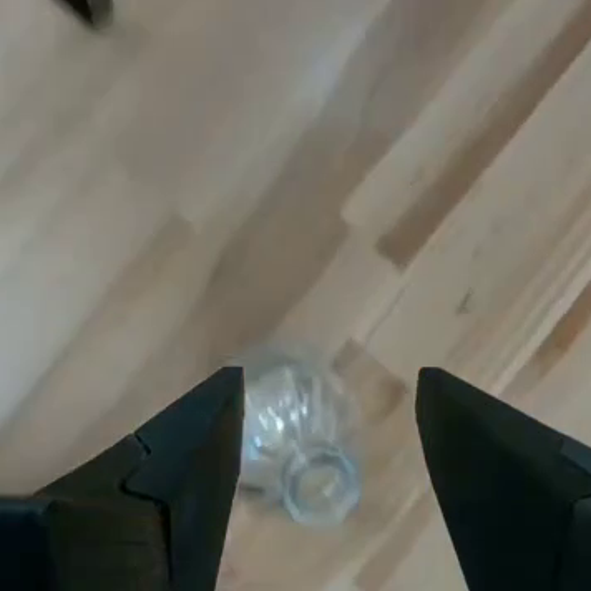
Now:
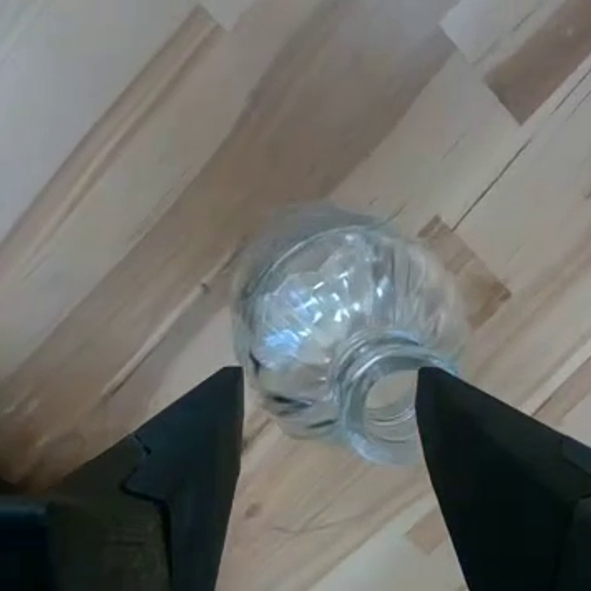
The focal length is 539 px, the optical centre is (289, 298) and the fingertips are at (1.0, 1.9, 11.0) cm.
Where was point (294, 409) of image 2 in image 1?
[256, 494]
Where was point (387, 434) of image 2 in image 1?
[319, 506]
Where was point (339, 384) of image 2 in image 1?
[282, 475]
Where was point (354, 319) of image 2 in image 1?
[289, 431]
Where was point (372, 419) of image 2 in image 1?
[307, 497]
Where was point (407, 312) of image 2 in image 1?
[322, 424]
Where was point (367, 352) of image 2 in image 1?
[300, 453]
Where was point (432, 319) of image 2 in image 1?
[340, 425]
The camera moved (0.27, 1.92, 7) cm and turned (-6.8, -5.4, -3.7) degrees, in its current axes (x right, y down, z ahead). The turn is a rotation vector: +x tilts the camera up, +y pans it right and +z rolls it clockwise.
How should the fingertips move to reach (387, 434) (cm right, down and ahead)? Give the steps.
Match in image 1: (319, 506)
Lens distortion: small
Without the rotation = (319, 506) rotated by (6.8, 5.4, 3.7) degrees = (357, 440)
Disparity in x = 357 − 387 = -30 px
Pixels from centre = 357 − 289 = 68 px
Depth = (focal length × move right − pixels from centre × move ahead) / disparity = (539 × 0.27 − 68 × 7) / (-30) = (145.53 − 476) / (-30) = -330.47 / (-30) = 11.0 cm
Right of the camera = (x − centre x) × depth / focal length = (387 − 289) × 11.0 / 539 = 2.0 cm
Down from the camera = (y − centre y) × depth / focal length = (434 − 298) × 11.0 / 539 = 2.8 cm
From the fingertips = (right, down, depth) − fingertips = (2.0, 2.8, 11.0) − (1.0, 1.9, 11.0) = (1.0, 0.9, 0.0) cm
Is that point where the fingertips would close? yes
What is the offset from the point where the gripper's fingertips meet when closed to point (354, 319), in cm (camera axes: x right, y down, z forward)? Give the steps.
Match in image 1: (289, 431)
Lens distortion: small
Without the rotation = (289, 431) rotated by (6.8, 5.4, 3.7) degrees = (333, 366)
Disparity in y = 366 − 319 = 47 px
Pixels from centre = 366 − 298 = 68 px
Depth = (focal length × move down − pixels from centre × move ahead) / disparity = (539 × 1.92 − 68 × 7) / 47 = (1034.88 − 476) / 47 = 558.88 / 47 = 11.9 cm
Right of the camera = (x − centre x) × depth / focal length = (354 − 289) × 11.9 / 539 = 1.4 cm
Down from the camera = (y − centre y) × depth / focal length = (319 − 298) × 11.9 / 539 = 0.5 cm
From the fingertips = (right, down, depth) − fingertips = (1.4, 0.5, 11.9) − (1.0, 1.9, 11.0) = (0.4, -1.4, 0.9) cm
Is that point where the fingertips would close? maybe
